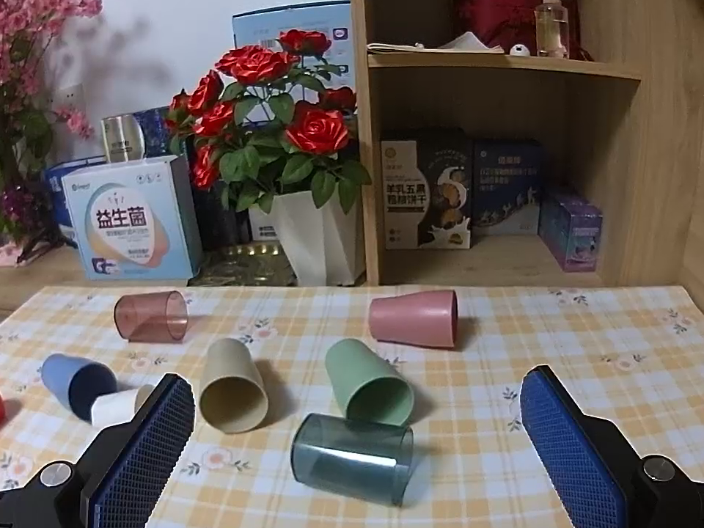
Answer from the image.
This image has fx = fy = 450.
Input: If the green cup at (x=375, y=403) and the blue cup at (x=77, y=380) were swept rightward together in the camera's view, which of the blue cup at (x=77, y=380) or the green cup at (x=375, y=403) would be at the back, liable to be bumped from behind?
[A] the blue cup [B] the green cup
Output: A
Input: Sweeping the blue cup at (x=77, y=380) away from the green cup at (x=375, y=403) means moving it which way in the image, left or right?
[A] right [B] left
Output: B
